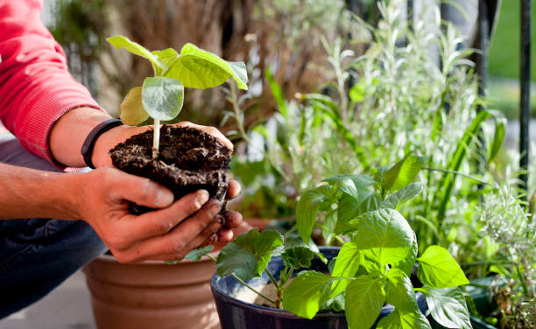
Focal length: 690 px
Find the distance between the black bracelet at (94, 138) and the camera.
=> The depth is 28.9 inches.
